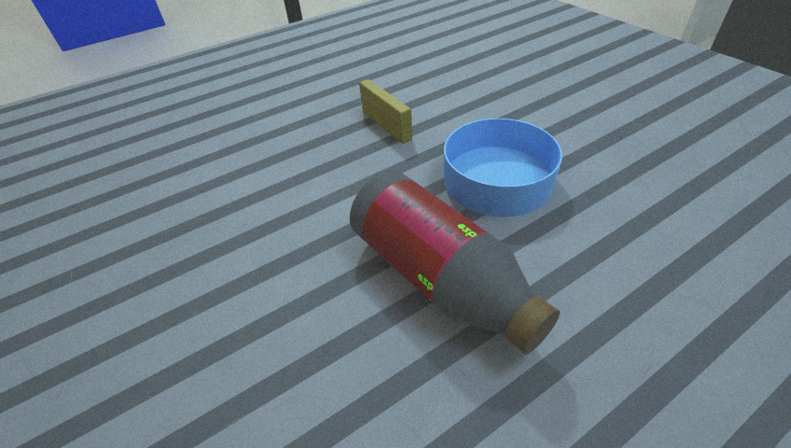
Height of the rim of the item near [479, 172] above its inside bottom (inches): 1.1
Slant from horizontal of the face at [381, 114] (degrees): 90
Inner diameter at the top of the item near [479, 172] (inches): 3.5
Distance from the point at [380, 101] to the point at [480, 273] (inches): 9.2
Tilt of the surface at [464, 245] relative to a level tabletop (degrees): 6
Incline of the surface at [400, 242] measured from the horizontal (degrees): 54
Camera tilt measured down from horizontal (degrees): 45
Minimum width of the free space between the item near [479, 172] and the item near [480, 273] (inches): 1.4
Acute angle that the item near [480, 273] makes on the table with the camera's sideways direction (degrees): 50
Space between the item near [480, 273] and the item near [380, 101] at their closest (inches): 3.7
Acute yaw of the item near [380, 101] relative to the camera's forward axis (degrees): 30
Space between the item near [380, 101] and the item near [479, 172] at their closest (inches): 1.9
